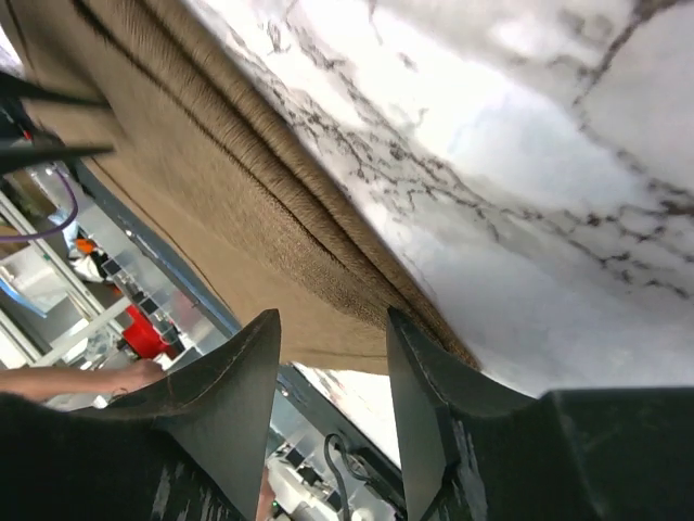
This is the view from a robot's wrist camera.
Please report the distance between the lens and the spot at pixel x=673, y=228. Use a full sentence.
Answer: Seen from the camera, the spot at pixel x=673, y=228 lies at a depth of 68 millimetres.
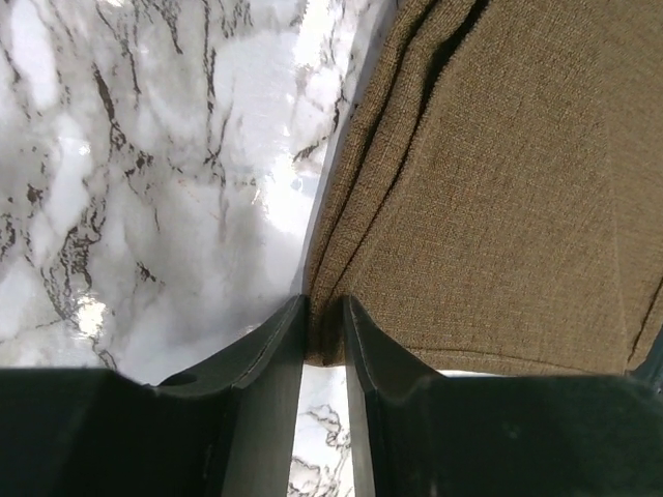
Please report the distance between the lens and the spot at pixel x=297, y=222. Use a full sentence.
Answer: Seen from the camera, the spot at pixel x=297, y=222 lies at a depth of 142 millimetres.
